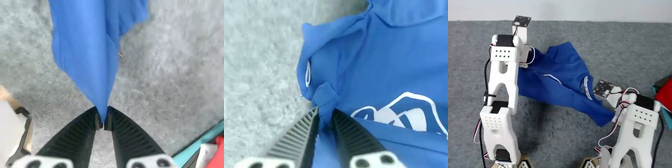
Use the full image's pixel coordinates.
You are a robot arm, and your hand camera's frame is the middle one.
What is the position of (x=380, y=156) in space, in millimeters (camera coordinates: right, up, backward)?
(22, -34, -76)

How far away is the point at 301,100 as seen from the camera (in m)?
0.21

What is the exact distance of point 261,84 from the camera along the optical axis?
0.21 metres

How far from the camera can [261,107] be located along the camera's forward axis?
0.21 meters

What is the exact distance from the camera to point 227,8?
193 mm

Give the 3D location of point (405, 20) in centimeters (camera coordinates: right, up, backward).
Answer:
(7.3, 6.7, -16.6)

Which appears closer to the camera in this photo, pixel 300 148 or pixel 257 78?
pixel 300 148

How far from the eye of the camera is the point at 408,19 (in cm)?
16.6

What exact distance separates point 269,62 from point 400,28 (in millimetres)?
161

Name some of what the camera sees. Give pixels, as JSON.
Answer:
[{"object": "blue shirt", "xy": [388, 69]}]

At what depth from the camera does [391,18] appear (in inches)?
6.60

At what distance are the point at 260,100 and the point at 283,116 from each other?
3.7 centimetres

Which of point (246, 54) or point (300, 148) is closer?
point (300, 148)

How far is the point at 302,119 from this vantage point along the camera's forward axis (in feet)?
0.37

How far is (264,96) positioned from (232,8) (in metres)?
0.12

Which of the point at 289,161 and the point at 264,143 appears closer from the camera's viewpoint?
the point at 289,161

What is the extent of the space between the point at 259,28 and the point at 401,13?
0.546 feet

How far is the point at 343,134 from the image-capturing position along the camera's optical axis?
0.10m
